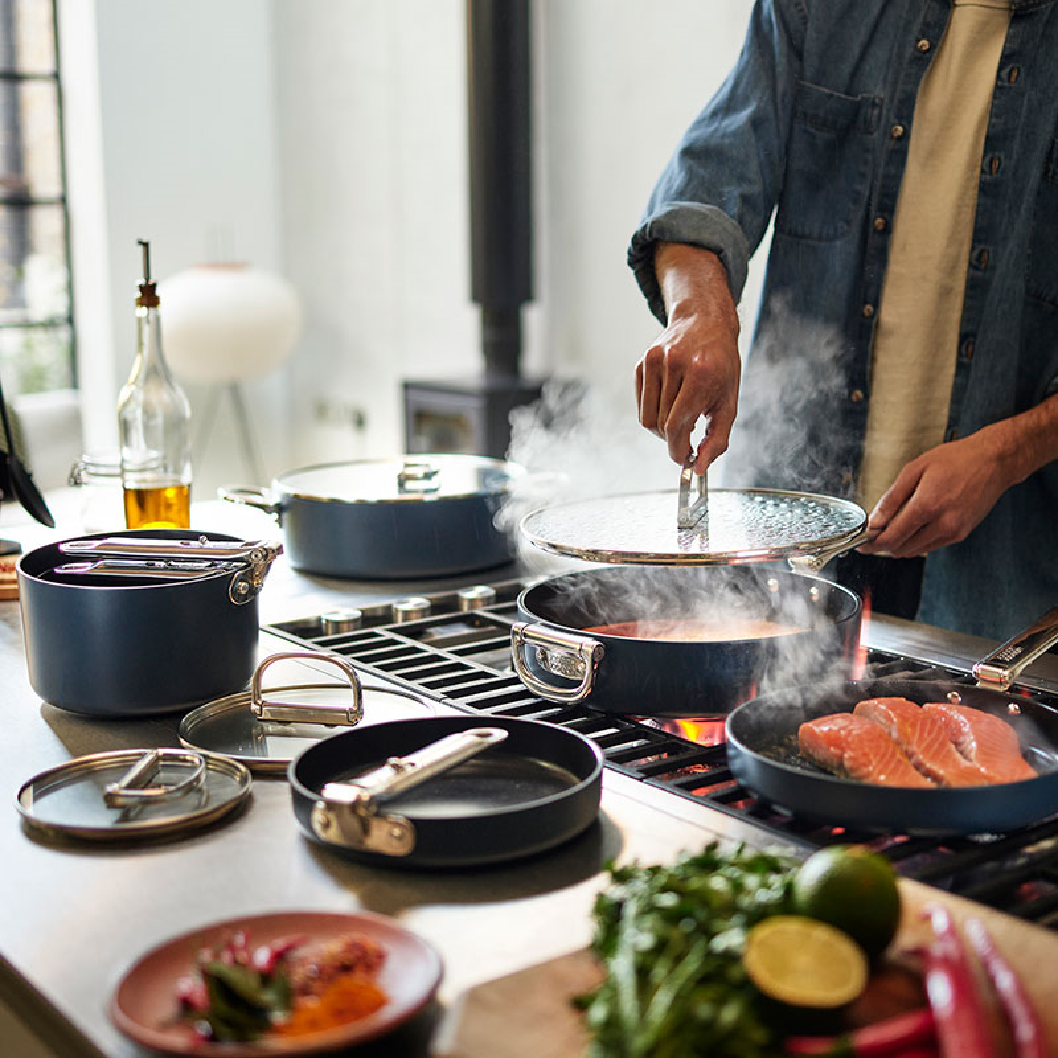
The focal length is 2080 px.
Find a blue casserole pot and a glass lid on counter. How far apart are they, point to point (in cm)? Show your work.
Blue casserole pot: pixel (392, 516), depth ~ 206.1 cm
Glass lid on counter: pixel (292, 714), depth ~ 161.7 cm
Offset across the image ~ 16.4 cm
Depth offset = 206.1 - 161.7 = 44.4 cm
Straight-line distance = sqrt(offset across the image**2 + depth offset**2) = sqrt(16.4**2 + 44.4**2) = 47.3 cm
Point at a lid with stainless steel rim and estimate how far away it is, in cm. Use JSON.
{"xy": [698, 525], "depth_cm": 172.7}
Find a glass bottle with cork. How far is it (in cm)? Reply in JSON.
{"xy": [152, 425], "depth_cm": 216.7}
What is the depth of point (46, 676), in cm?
164.6
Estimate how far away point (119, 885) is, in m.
1.389
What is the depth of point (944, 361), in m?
2.087
